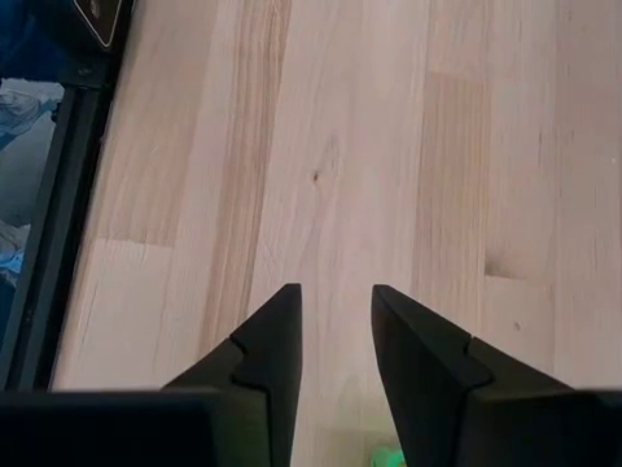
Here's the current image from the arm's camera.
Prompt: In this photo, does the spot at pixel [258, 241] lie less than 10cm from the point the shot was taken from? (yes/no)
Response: No.

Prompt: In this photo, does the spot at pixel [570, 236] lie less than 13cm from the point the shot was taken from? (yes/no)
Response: No.

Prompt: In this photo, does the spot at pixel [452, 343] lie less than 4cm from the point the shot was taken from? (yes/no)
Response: No.

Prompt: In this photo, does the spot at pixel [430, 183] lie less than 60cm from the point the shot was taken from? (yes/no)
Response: Yes.

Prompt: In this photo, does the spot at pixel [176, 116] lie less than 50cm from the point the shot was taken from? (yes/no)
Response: Yes.

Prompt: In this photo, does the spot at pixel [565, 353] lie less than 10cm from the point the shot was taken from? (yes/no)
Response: No.

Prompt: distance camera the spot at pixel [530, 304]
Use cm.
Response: 26.2cm.

